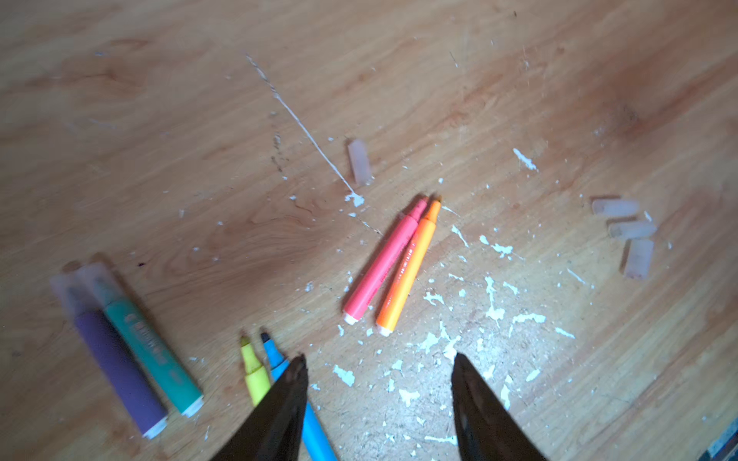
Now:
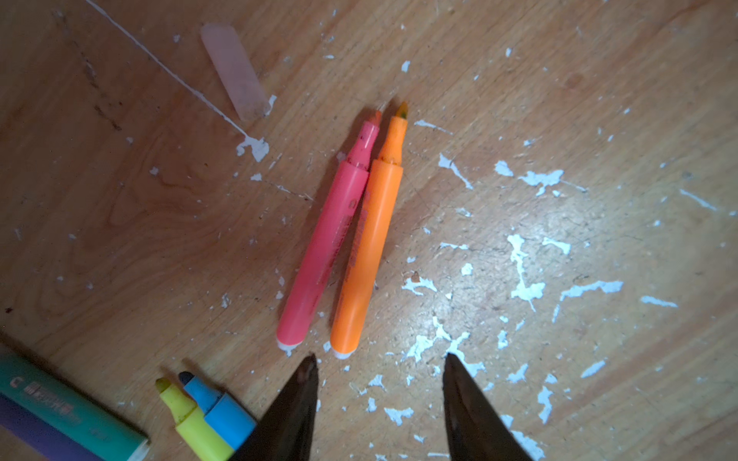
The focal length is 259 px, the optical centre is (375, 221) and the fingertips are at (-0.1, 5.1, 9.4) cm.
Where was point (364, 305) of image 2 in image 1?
[401, 305]
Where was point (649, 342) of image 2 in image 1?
[562, 359]
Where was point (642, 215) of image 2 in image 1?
[551, 279]
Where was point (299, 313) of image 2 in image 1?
[362, 299]
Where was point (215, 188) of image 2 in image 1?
[326, 215]
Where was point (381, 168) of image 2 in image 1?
[426, 222]
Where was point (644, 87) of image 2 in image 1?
[546, 216]
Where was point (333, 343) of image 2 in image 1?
[375, 330]
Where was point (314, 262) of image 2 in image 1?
[378, 269]
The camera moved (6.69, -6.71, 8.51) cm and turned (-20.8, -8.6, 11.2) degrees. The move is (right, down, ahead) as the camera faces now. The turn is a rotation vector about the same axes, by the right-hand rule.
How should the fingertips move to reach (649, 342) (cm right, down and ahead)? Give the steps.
In image 1: (562, 359)
Lens distortion: small
Without the rotation = (562, 359) rotated by (20.8, 8.6, -11.2) degrees = (621, 222)
Parallax in y = 222 − 342 = -120 px
Pixels from centre = 222 − 221 = 1 px
Depth = (focal length × move down − pixels from centre × move ahead) / parallax = (259 × (-6.71) − 1 × 8.51) / (-120) = (-1737.89 − 8.51) / (-120) = -1746.4 / (-120) = 14.6 cm
Right of the camera ≈ 15.5 cm
Down from the camera ≈ 6.4 cm
From the fingertips = (right, down, depth) − fingertips = (15.5, 6.4, 14.6) − (-0.1, 5.1, 9.4) = (15.6, 1.3, 5.2) cm
Between the fingers? no
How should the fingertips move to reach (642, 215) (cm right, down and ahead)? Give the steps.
In image 1: (551, 279)
Lens distortion: small, but non-square pixels can throw off triangulation
Depth ≈ 13.0 cm
Right of the camera = (x − centre x) × depth / focal length = (642 − 375) × 13.0 / 259 = 13.4 cm
Down from the camera = (y − centre y) × depth / focal length = (215 − 221) × 13.0 / 259 = -0.3 cm
From the fingertips = (right, down, depth) − fingertips = (13.4, -0.3, 13.0) − (-0.1, 5.1, 9.4) = (13.5, -5.4, 3.6) cm
Between the fingers? no
